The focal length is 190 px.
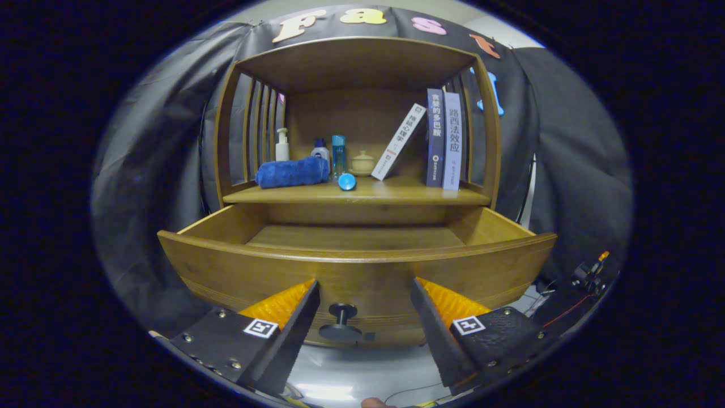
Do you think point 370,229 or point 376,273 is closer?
point 376,273

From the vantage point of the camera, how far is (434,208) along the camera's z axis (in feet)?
1.48

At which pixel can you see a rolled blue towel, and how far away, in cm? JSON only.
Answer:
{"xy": [291, 172], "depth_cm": 38.2}

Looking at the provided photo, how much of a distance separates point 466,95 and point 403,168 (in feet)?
1.16

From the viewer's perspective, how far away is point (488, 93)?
227 mm

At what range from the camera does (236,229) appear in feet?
1.04

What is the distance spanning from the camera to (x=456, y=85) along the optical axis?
33.9 cm

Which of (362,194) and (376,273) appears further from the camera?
(362,194)

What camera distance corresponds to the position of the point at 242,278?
13.1 cm

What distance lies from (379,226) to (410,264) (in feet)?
1.06

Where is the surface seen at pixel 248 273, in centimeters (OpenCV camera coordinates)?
(-10.3, 6.2, 12.9)

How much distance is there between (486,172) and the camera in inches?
11.97

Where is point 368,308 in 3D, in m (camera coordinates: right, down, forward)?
(0.001, 0.097, 0.142)

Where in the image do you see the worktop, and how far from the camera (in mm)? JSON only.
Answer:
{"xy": [362, 194], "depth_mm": 317}

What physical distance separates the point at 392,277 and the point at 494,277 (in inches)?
4.30

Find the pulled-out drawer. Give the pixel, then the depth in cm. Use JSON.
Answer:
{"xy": [357, 266], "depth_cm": 12.8}

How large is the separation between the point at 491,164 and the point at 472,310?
0.32 metres

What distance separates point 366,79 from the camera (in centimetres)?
44.4

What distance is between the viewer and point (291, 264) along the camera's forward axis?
0.414 feet

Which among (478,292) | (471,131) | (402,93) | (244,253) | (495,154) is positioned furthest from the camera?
(402,93)
